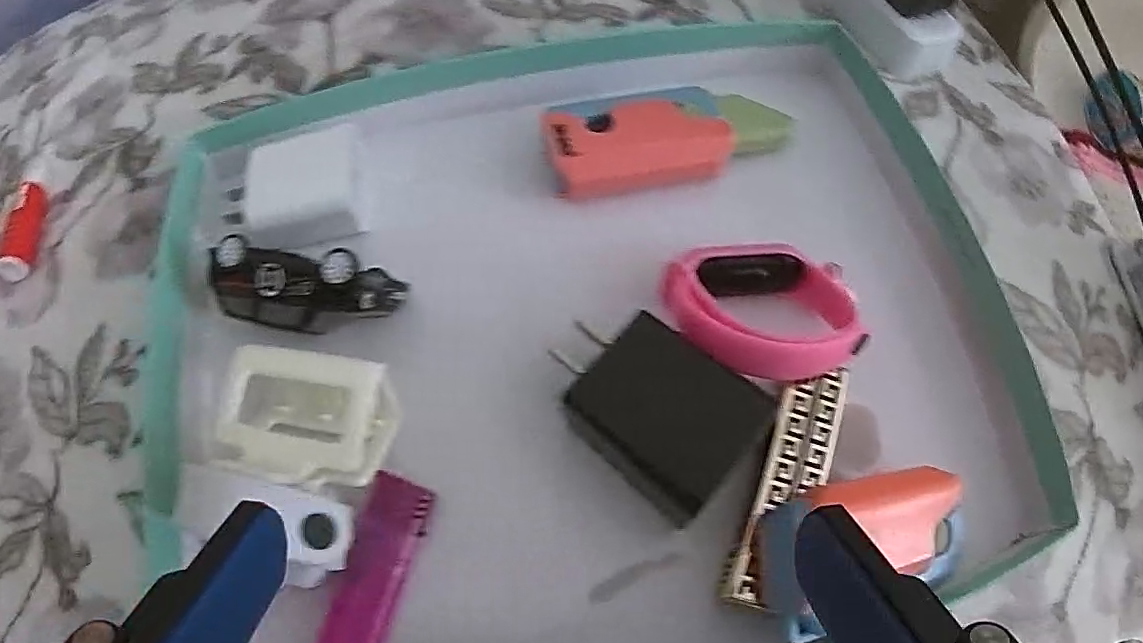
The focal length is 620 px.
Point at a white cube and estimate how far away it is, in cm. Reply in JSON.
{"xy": [304, 183], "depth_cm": 20.7}
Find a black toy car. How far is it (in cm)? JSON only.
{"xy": [271, 287], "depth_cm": 18.7}
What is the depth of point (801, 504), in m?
0.143
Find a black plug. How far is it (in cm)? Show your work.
Location: (671, 418)
Opposite edges: (604, 349), (733, 471)
Apparent size = √((733 - 604)² + (471 - 349)²) = 178 px
Physical size ≈ 5.0 cm
Depth = focal length × physical size / apparent size = 620 × 5.0 / 178 = 17.4 cm
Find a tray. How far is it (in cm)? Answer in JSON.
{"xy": [554, 603], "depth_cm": 17.0}
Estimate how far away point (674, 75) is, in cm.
24.6
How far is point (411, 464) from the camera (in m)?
0.189
